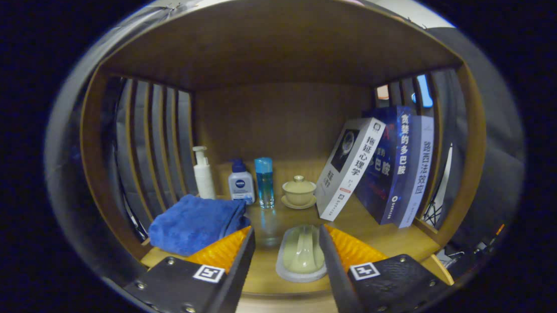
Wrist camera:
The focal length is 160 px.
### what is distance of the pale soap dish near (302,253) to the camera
~17.1 cm

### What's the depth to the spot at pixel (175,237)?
~18.6 cm

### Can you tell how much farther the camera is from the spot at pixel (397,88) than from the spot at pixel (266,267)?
~9.8 cm

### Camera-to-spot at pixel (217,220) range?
~23.6 cm

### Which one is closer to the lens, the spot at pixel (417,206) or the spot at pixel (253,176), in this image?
the spot at pixel (417,206)

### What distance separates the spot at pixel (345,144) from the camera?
~36.0 cm

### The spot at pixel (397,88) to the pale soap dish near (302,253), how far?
~44.2 cm

